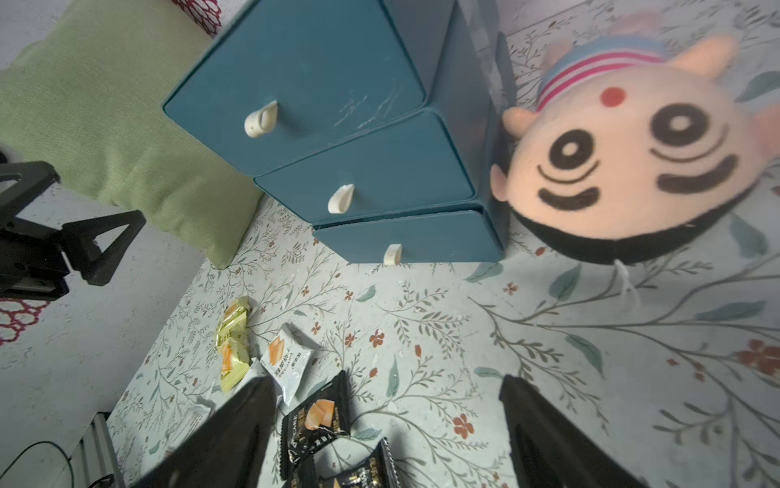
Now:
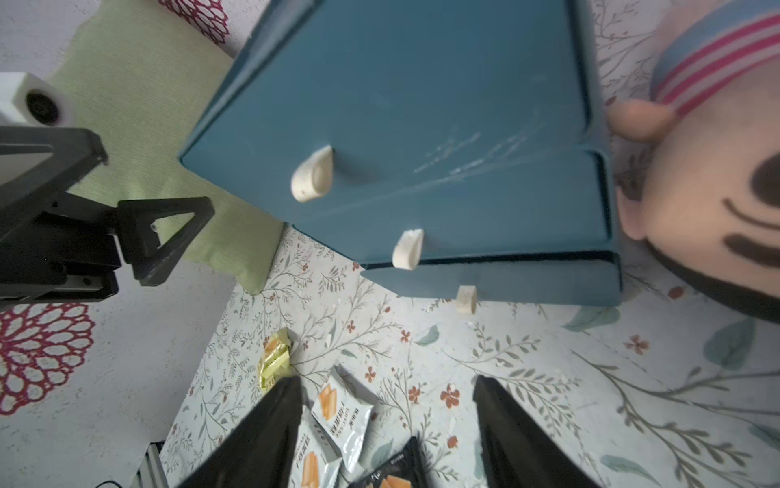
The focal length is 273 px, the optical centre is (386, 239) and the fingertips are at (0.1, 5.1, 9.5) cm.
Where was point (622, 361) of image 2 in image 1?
[499, 301]
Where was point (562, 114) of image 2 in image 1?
[408, 84]
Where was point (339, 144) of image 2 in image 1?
[281, 99]
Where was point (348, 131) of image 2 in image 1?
[286, 89]
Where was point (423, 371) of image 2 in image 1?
[359, 321]
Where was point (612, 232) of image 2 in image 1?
[475, 188]
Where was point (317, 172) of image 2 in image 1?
[263, 115]
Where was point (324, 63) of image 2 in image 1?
[267, 39]
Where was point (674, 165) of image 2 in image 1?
[520, 146]
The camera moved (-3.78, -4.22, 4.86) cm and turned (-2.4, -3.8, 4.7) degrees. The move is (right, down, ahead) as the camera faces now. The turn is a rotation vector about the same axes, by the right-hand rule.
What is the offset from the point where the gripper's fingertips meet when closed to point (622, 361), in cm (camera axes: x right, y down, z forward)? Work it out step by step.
Match in image 1: (499, 301)
Lens distortion: small
Corrected for the turn = (499, 301) rotated by (2.4, 3.8, -4.7) degrees = (524, 280)
Disparity in x = 524 - 622 = -98 px
Pixels from centre = 524 - 386 = 138 px
Depth = (focal length × move right - pixels from centre × move ahead) / disparity = (273 × (-3.78) - 138 × 4.86) / (-98) = (-1031.94 - 670.68) / (-98) = -1702.62 / (-98) = 17.4 cm
Right of the camera ≈ 15.1 cm
Down from the camera ≈ 7.3 cm
From the fingertips = (right, down, depth) - fingertips = (15.1, 7.3, 17.4) - (0.1, 5.1, 9.5) = (15.0, 2.2, 7.9) cm
Would the fingertips close on that exact spot? no
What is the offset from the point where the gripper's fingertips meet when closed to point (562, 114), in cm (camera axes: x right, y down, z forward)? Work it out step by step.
Match in image 1: (408, 84)
Lens distortion: small
Corrected for the turn = (408, 84) rotated by (2.4, 3.8, -4.7) degrees = (413, 65)
Disparity in x = 413 - 562 = -149 px
Pixels from centre = 413 - 386 = 27 px
Depth = (focal length × move right - pixels from centre × move ahead) / disparity = (273 × (-3.78) - 27 × 4.86) / (-149) = (-1031.94 - 131.22) / (-149) = -1163.16 / (-149) = 7.8 cm
Right of the camera ≈ 5.0 cm
Down from the camera ≈ -3.3 cm
From the fingertips = (right, down, depth) - fingertips = (5.0, -3.3, 7.8) - (0.1, 5.1, 9.5) = (4.9, -8.4, -1.7) cm
Would the fingertips close on that exact spot? no
